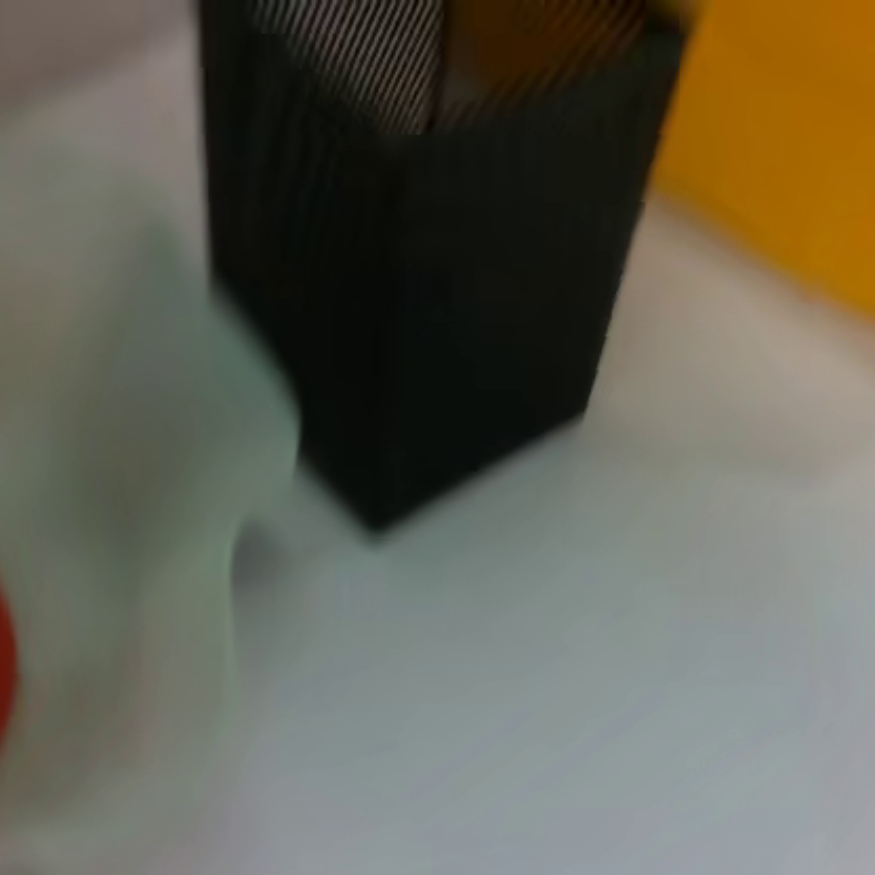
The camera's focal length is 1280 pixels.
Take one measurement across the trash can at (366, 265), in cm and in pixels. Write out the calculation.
True size ≈ 9.7 cm
Edges: (213, 265), (623, 265)
Size in the image = 623 − 213 = 410 px
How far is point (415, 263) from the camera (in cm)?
25.3
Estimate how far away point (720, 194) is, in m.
0.37
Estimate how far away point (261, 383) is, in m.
0.28
